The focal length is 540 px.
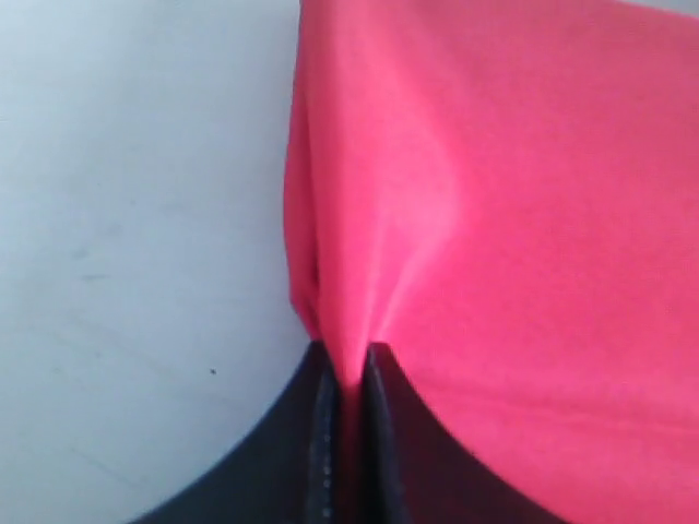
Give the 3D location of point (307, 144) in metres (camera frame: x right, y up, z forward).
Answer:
(-0.013, 0.031, 0.176)

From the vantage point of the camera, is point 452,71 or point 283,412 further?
point 452,71

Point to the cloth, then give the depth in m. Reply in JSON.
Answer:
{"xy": [492, 218], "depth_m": 0.173}

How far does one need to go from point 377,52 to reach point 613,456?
0.143 meters

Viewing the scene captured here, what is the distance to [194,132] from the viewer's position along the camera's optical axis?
0.183 meters

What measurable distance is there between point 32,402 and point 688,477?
18.4 centimetres

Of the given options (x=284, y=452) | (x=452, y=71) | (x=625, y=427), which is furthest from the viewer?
(x=452, y=71)

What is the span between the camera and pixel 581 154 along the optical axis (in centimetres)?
18.3

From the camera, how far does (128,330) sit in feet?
0.529

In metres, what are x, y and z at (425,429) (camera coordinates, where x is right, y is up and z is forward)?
(0.012, -0.029, 0.082)

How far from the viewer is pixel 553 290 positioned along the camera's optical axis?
16.6 cm

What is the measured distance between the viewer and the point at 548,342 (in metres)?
0.160

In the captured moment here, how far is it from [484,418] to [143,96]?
150 mm

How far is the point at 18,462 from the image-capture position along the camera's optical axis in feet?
0.482

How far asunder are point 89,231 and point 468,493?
145 millimetres

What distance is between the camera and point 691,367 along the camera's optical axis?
0.530 ft

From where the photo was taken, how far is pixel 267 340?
0.164 meters

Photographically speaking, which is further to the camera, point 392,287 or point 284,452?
point 392,287
